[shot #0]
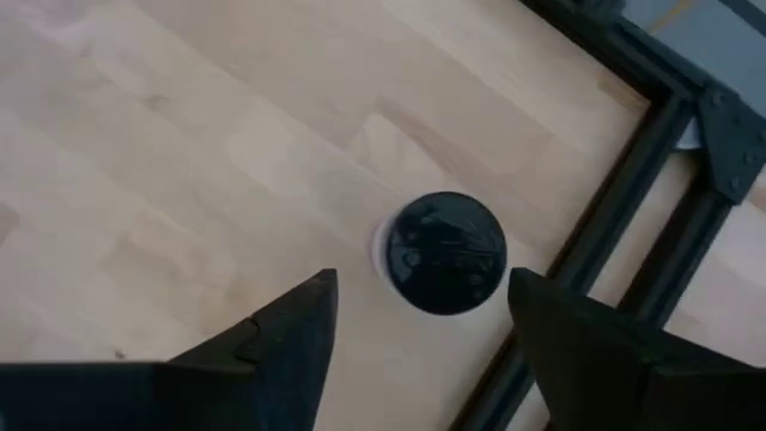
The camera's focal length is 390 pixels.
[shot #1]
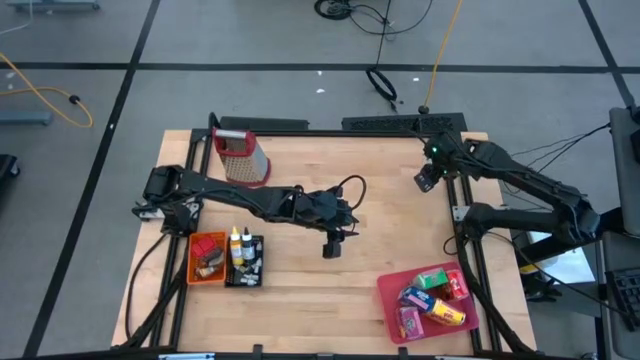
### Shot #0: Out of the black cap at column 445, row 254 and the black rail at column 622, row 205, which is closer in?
The black cap.

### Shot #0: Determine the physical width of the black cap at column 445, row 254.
44 millimetres.

